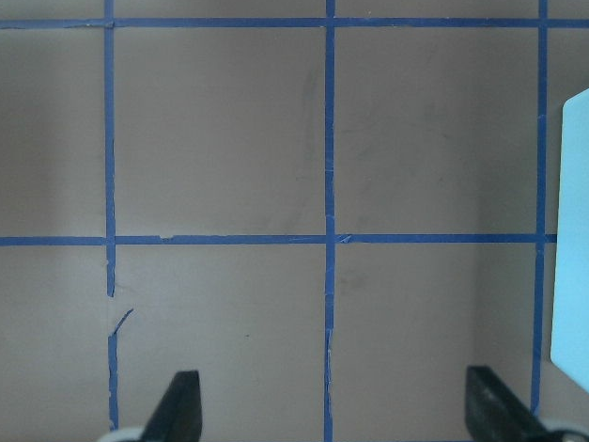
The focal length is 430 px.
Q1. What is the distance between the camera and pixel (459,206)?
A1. From the lens, pixel (459,206) is about 19.1in away.

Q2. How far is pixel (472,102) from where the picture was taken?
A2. The scene depth at pixel (472,102) is 18.8in.

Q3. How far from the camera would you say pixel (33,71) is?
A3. In this image, the depth of pixel (33,71) is roughly 18.9in.

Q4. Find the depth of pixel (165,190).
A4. Pixel (165,190) sits 19.1in from the camera.

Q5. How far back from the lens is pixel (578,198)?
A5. The scene depth at pixel (578,198) is 17.7in.

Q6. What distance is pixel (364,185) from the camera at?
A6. In camera coordinates, pixel (364,185) has a depth of 19.1in.

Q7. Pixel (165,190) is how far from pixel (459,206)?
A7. Pixel (459,206) and pixel (165,190) are 13.0in apart.

